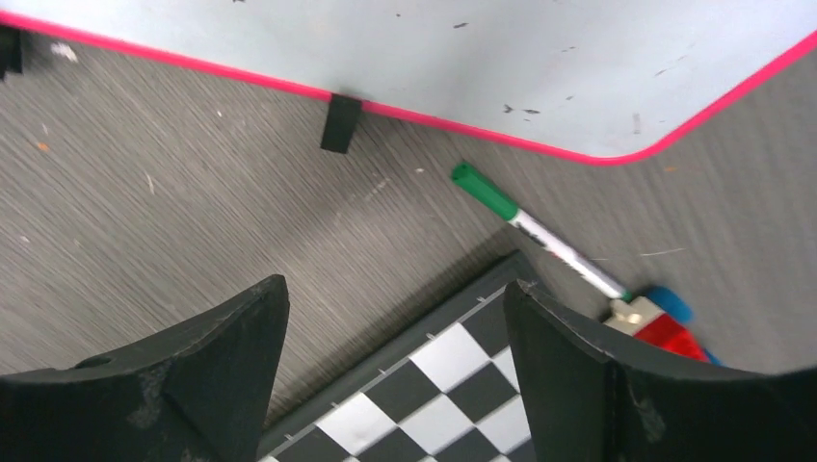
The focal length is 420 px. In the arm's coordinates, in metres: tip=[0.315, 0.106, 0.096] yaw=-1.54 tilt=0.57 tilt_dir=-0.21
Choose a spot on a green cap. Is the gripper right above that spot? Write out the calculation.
Green cap: pixel (466, 177)
Spot straight below the gripper: (373, 220)
Offset right in the image: about 0.048 m
Offset up in the image: about 0.025 m
Image right, in the arm's axes = (cos(yaw), sin(yaw)) = (cos(-1.54), sin(-1.54)) = (0.031, -1.000)
Image up, in the arm's axes = (-sin(yaw), cos(yaw)) = (1.000, 0.031)
Move = offset right * image right + offset up * image up = 0.048 * (0.031, -1.000) + 0.025 * (1.000, 0.031) = (0.026, -0.047) m
New position = tip + move = (0.315, 0.106) + (0.026, -0.047) = (0.341, 0.059) m
Length of the move = sqrt(0.026^2 + (-0.047)^2) = 0.054 m
Lined up (within 0.02 m)? 0.054 >= 0.02, so no
